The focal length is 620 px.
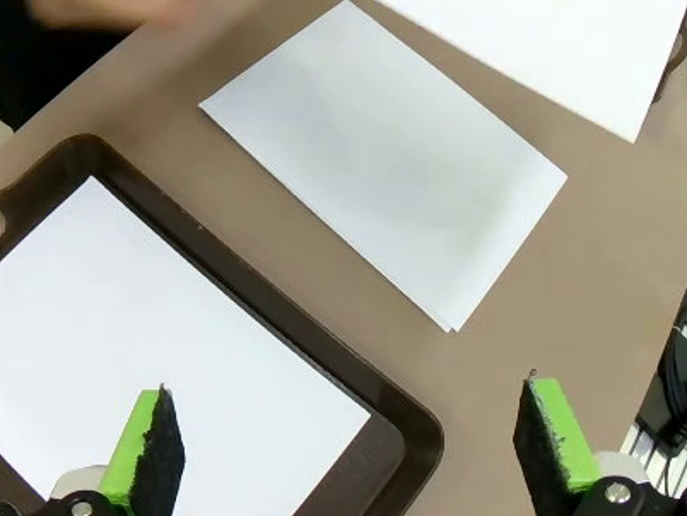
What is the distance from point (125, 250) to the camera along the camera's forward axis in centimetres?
46.8

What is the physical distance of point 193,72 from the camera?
1.785ft

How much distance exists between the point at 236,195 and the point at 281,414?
184 millimetres

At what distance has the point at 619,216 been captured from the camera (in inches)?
23.27

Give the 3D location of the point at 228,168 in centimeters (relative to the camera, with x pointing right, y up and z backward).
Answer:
(-9.9, 7.6, -51.7)

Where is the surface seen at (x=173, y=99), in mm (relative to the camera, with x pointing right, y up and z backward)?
(-153, 141, -529)

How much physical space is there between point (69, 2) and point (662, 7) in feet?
1.252

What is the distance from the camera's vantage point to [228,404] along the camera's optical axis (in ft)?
1.460

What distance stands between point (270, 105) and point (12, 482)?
1.273 ft

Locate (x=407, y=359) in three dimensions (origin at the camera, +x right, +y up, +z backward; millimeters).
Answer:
(51, -82, -492)

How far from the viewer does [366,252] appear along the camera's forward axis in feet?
1.697

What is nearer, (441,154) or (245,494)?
(245,494)

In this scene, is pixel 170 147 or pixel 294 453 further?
pixel 170 147

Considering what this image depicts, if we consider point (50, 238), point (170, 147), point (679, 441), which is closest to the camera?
point (50, 238)

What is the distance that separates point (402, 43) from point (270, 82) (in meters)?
0.150

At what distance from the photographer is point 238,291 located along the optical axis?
473mm

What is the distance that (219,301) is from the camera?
470 mm

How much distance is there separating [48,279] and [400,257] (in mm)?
289

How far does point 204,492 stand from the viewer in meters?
0.417

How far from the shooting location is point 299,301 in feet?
1.607

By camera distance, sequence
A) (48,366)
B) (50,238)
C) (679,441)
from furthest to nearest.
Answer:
(679,441) > (50,238) > (48,366)

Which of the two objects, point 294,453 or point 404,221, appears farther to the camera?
point 404,221

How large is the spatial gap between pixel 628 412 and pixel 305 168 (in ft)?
1.213
